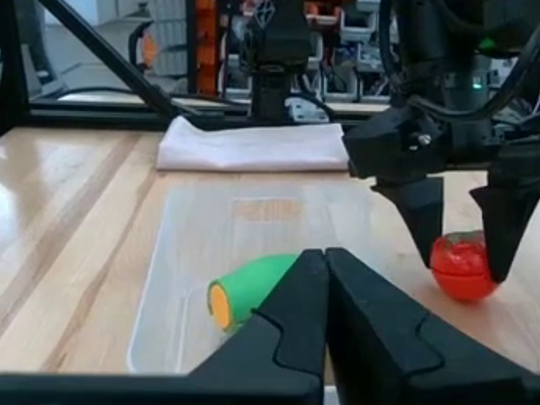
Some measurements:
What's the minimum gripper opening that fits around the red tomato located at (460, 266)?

Around 37 mm across.

